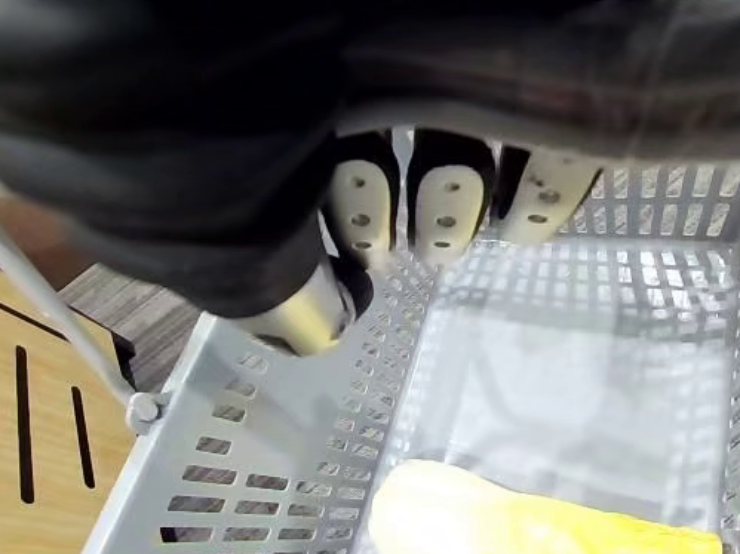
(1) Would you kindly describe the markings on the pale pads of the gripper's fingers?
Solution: The pale pads have small, dark round or oval holes in them.
(2) Looking at this photo, what's the depth of the white plastic basket at 272,501 (centimeters)? Digits only.
Solution: 23.7
(3) For this image, determine the depth of point 267,415. Give it in centimeters. Digits only.
Solution: 22.4
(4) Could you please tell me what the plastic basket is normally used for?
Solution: Holding or carrying items
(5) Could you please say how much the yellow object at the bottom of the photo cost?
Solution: Sorry, the photo can't show its price.
